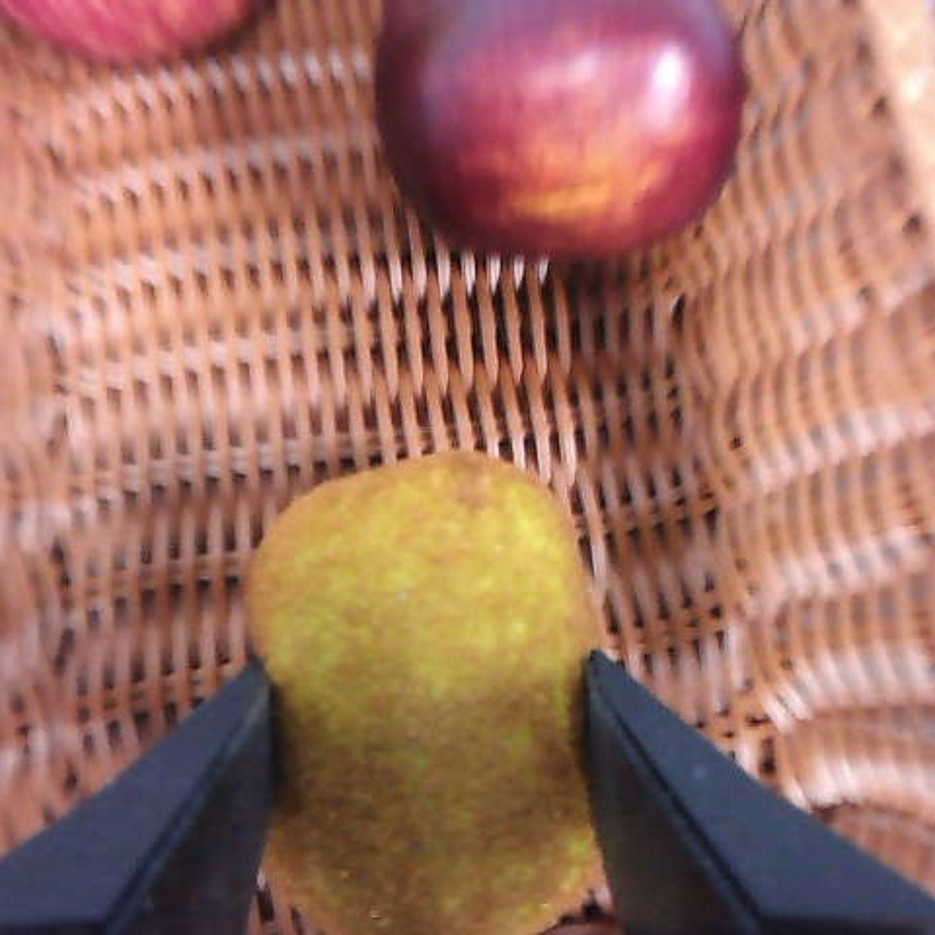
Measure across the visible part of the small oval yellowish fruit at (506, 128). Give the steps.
Real span: about 6.1 cm
Edges: (380, 128), (739, 128)
Apparent span = 739 - 380 = 359 px
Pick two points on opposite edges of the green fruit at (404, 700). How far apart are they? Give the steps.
Real span: about 3.8 cm
Edges: (279, 711), (582, 686)
Apparent span = sqrt((582 - 279)^2 + (711 - 686)^2) = 304 px
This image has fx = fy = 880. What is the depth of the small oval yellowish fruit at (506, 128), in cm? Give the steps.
Distance from the camera = focal length * real span / apparent span = 880 * 6.1 / 359 = 15.0 cm
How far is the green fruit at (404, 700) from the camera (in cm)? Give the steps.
Distance from the camera = focal length * real span / apparent span = 880 * 3.8 / 304 = 11.0 cm
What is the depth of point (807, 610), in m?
0.16
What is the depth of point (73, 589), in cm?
17.3
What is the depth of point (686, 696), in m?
0.17
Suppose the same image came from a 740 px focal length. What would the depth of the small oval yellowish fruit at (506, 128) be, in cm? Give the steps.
Distance from the camera = focal length * real span / apparent span = 740 * 6.1 / 359 = 12.6 cm
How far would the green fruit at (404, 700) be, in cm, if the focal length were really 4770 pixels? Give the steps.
Distance from the camera = focal length * real span / apparent span = 4770 * 3.8 / 304 = 59.6 cm
